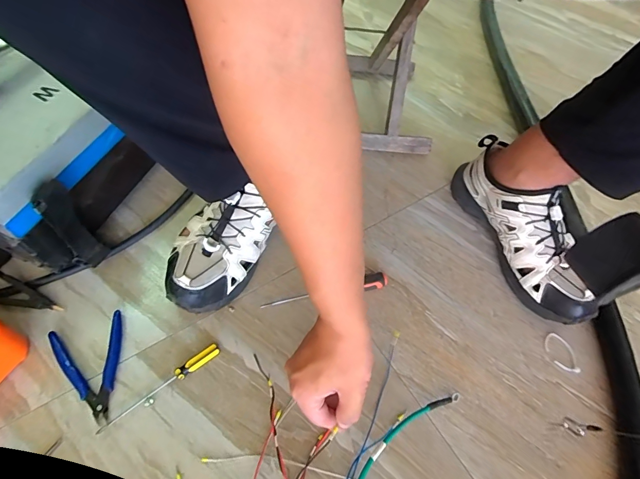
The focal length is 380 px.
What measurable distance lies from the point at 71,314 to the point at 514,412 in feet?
1.803

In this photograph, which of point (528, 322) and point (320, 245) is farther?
point (528, 322)

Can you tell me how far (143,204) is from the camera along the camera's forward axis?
0.559 meters

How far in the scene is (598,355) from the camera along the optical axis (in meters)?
0.492

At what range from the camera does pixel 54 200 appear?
39.6 cm

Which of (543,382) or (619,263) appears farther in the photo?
(543,382)

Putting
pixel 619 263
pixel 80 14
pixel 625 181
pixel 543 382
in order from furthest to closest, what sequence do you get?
pixel 543 382 → pixel 625 181 → pixel 619 263 → pixel 80 14

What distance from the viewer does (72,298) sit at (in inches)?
18.75

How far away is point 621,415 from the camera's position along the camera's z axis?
45.1cm

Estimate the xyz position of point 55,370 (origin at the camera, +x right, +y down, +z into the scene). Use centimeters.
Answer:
(-30.6, 15.2, 43.8)

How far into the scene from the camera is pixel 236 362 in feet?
1.494

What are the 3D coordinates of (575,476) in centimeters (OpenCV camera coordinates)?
(28.4, 26.3, 41.9)

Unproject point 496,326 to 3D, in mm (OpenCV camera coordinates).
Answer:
(235, 116, 505)

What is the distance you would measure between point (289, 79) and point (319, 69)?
0.020 m

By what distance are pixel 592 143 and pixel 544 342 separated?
0.258 meters

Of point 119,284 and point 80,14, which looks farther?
point 119,284

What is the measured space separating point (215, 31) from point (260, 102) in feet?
0.141

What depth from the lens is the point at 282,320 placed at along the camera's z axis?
19.04 inches

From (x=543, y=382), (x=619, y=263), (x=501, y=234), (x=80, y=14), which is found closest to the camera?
(x=80, y=14)

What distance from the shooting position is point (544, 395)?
46.0cm

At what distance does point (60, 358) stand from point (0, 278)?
147 mm

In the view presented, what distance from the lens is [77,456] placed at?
39.4 cm

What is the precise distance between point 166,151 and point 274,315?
0.239 m
